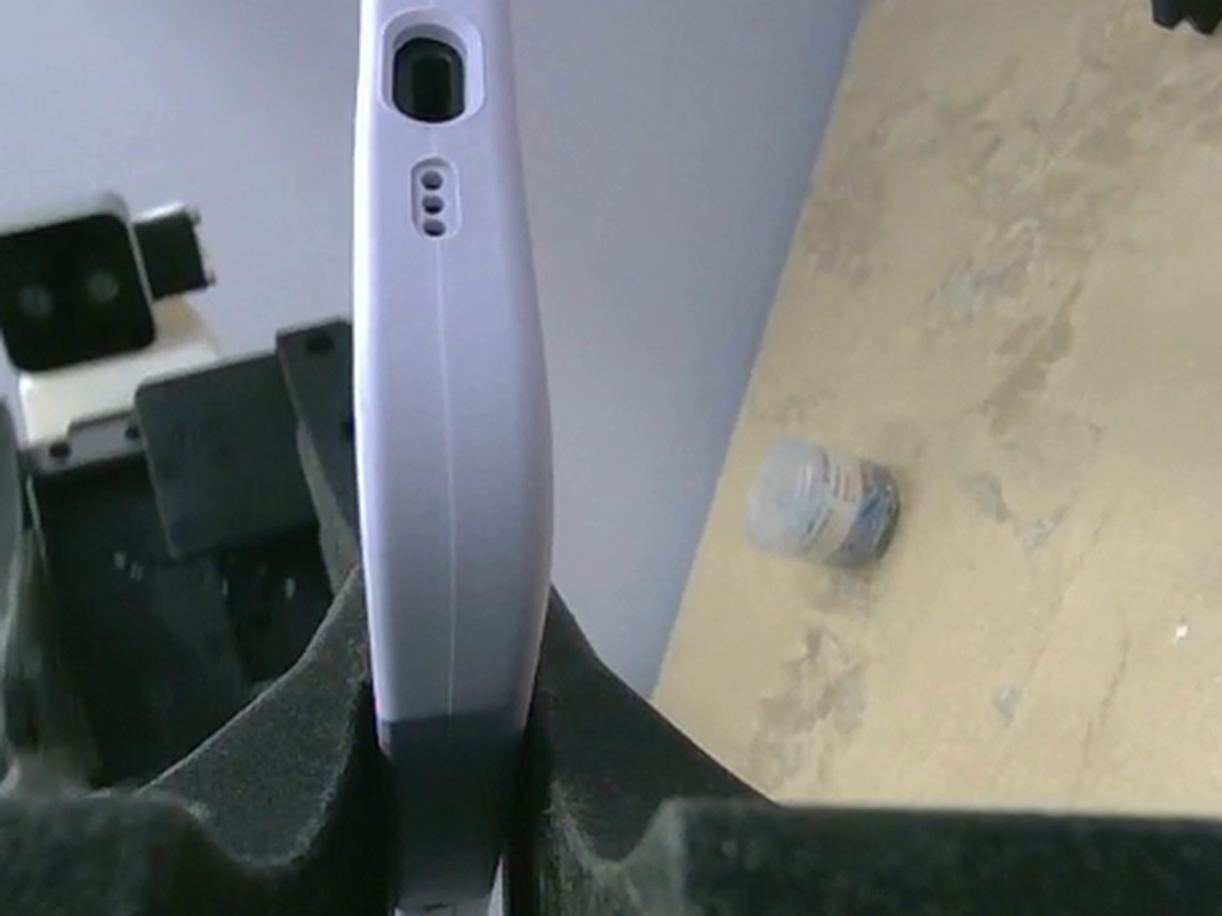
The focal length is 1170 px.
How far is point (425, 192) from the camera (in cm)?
8.3
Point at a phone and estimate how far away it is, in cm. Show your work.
Pixel: (455, 428)
Edge pixels: (354, 439), (548, 431)
Span in the image = sqrt((548 - 354)^2 + (439 - 431)^2) = 194 px
Real span: about 1.3 cm
Depth = focal length * real span / span in the image = 1170 * 1.3 / 194 = 7.8 cm
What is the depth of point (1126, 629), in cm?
40.9
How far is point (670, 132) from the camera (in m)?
0.790
